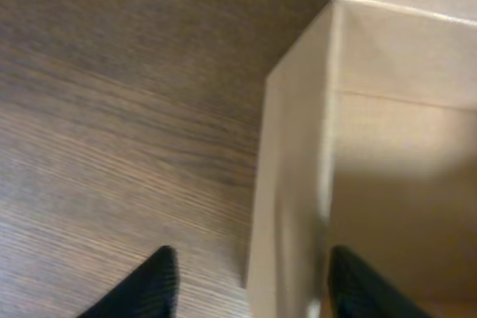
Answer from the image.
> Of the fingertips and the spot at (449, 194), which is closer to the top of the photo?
The spot at (449, 194) is nearer the top of the photo than the fingertips.
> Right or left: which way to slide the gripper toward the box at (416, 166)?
My answer: right.
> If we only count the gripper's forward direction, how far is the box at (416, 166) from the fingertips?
Roughly 4.3 in.
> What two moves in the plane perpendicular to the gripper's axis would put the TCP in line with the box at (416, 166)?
You'd move 4.1 in right and 1.2 in down.
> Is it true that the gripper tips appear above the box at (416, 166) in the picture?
No.
